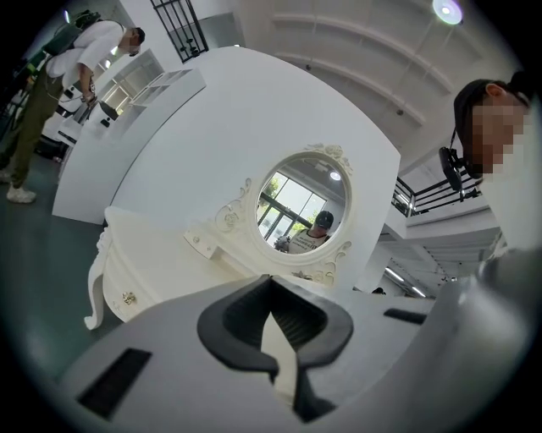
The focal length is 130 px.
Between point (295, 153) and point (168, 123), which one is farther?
point (168, 123)

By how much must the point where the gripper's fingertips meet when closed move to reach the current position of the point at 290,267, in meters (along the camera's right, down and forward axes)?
(0.080, 0.193, 0.446)

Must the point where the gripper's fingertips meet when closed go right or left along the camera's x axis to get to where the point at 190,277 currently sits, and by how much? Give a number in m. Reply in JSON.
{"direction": "left", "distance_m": 0.278}

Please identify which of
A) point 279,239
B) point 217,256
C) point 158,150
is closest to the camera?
point 217,256

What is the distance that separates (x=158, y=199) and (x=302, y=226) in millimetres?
955

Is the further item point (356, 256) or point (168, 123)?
point (168, 123)

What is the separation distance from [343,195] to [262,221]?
0.464 metres

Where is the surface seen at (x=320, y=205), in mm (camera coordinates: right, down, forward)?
(264, -44, 652)

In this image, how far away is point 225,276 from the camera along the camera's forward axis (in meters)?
0.454

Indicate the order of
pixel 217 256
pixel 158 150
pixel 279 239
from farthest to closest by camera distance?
pixel 158 150 → pixel 279 239 → pixel 217 256

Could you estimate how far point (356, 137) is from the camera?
69.1cm

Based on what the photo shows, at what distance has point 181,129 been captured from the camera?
85.1 cm

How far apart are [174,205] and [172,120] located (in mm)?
985

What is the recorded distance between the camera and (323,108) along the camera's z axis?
2.495ft

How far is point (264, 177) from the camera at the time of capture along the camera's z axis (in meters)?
0.647

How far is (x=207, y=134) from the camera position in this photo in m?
0.794

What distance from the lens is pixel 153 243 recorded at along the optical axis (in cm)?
43.0

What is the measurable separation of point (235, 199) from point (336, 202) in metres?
0.541

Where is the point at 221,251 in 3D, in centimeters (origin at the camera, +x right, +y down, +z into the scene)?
(-23.2, 17.6, 56.2)

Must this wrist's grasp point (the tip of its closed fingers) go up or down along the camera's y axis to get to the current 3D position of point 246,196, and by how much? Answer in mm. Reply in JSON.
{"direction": "up", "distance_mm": 143}

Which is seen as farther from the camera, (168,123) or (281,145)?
(168,123)

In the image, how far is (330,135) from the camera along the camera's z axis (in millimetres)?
691

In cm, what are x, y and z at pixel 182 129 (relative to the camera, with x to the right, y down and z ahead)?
(-76.4, -73.2, 85.0)

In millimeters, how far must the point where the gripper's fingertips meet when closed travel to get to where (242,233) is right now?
520

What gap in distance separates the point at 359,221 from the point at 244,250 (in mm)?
611

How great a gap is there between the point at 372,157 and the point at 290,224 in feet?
2.311

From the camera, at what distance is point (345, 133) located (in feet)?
2.287
